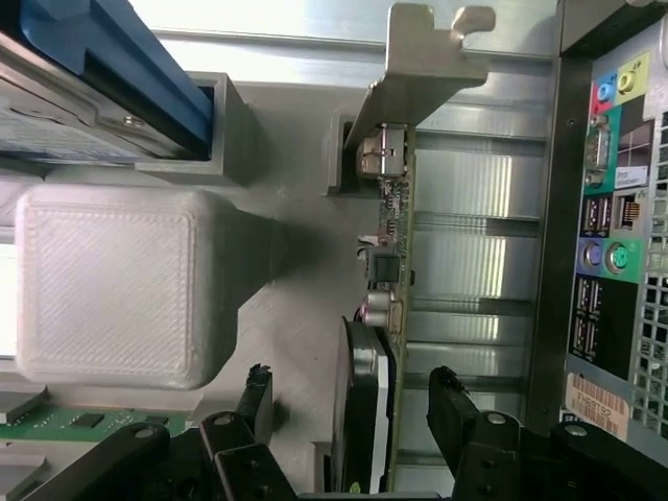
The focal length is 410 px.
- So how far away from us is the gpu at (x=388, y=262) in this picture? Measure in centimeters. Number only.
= 12.4
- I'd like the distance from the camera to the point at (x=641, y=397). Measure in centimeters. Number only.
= 14.7
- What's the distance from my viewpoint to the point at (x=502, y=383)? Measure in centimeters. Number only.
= 20.7
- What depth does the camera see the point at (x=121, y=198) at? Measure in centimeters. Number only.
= 5.5
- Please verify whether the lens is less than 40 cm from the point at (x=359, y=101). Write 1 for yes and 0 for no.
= 1
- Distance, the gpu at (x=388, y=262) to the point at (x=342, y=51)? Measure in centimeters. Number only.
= 12.5
